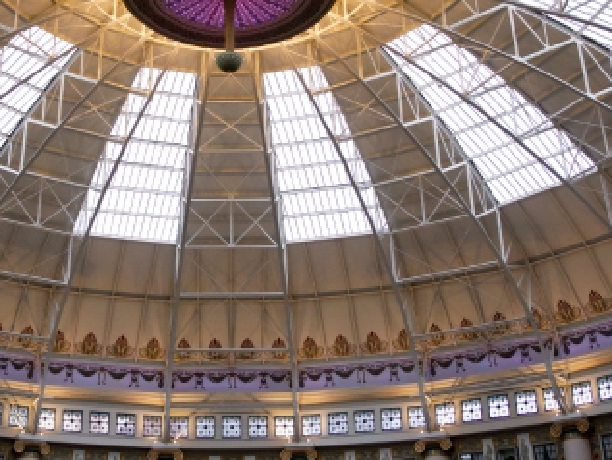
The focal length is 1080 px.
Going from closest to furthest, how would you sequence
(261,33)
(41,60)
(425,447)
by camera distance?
1. (261,33)
2. (41,60)
3. (425,447)

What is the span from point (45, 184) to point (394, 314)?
18.9 m

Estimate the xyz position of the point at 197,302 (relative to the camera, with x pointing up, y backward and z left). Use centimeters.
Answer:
(-376, -5680, 569)

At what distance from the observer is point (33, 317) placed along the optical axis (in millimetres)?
54440

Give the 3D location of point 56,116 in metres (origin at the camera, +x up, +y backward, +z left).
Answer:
(5.06, -47.65, 11.20)

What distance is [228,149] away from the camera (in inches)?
1931

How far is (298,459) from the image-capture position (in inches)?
2121

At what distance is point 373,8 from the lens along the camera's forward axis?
4189 cm

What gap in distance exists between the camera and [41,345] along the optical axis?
5403 cm

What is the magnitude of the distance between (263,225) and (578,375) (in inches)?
651

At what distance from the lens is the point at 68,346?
2161 inches

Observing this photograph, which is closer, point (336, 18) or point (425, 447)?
point (336, 18)

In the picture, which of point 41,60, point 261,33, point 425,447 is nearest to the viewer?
point 261,33

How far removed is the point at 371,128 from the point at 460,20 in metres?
7.90

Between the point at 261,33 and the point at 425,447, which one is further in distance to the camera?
the point at 425,447

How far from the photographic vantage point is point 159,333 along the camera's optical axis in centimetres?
5644

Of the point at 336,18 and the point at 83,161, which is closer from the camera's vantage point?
the point at 336,18

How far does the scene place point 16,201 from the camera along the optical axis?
50.6m

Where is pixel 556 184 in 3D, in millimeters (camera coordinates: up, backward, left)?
(2141, -50522, -11455)

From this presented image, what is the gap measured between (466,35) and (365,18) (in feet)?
13.0

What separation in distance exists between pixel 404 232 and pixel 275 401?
10.8m

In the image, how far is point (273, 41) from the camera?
122ft

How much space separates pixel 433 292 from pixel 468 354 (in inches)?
138
